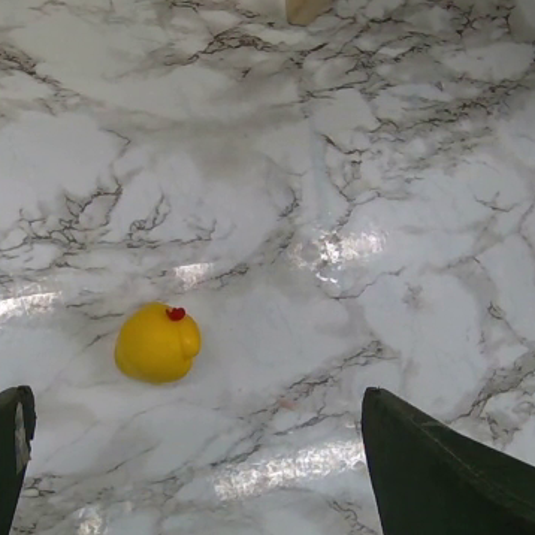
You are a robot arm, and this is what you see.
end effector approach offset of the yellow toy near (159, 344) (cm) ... 8
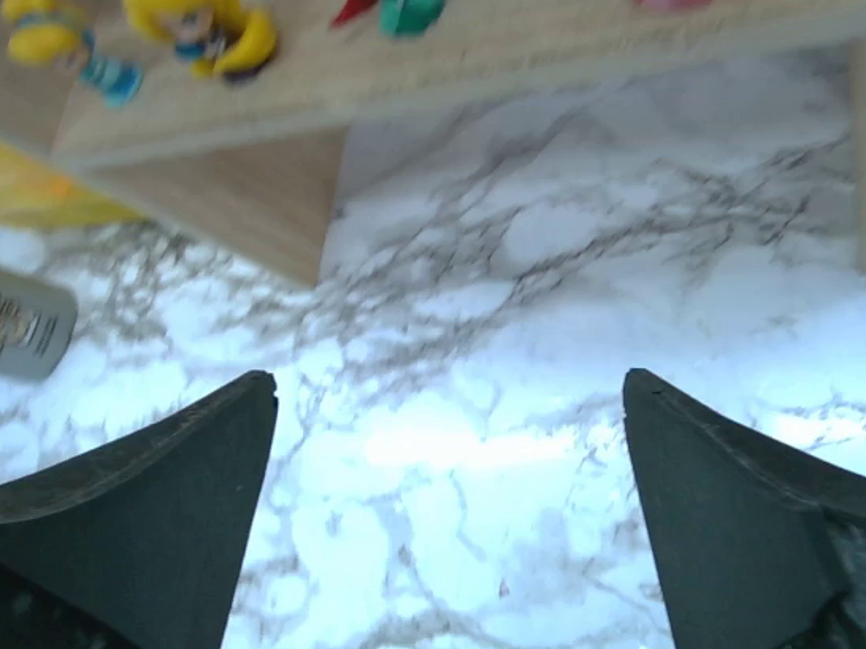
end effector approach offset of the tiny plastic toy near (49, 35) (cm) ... 17
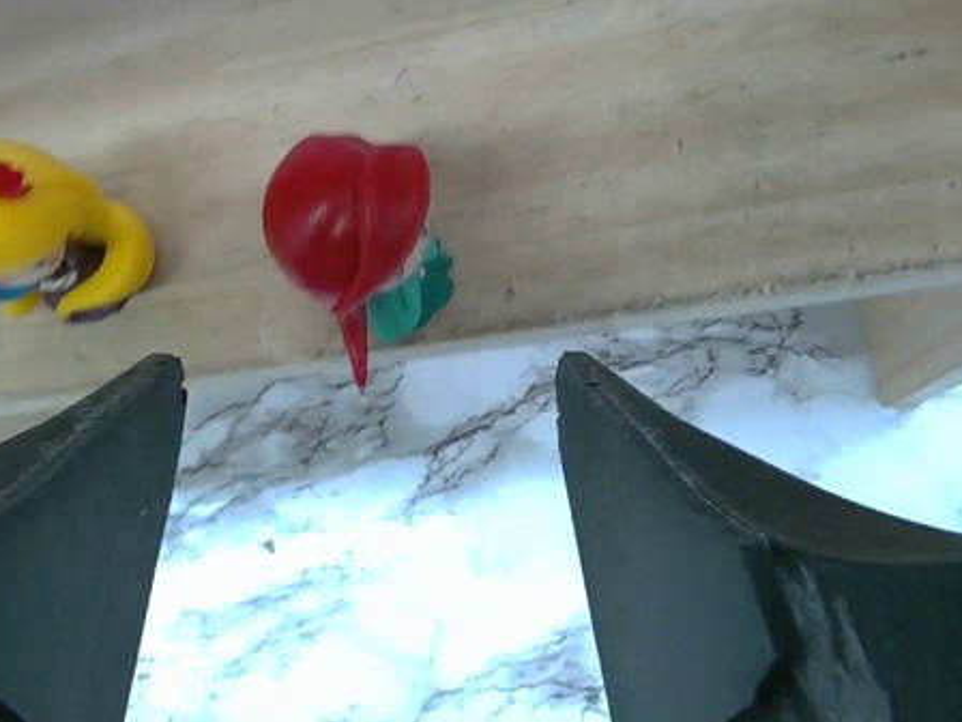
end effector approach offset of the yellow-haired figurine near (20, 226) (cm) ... 4
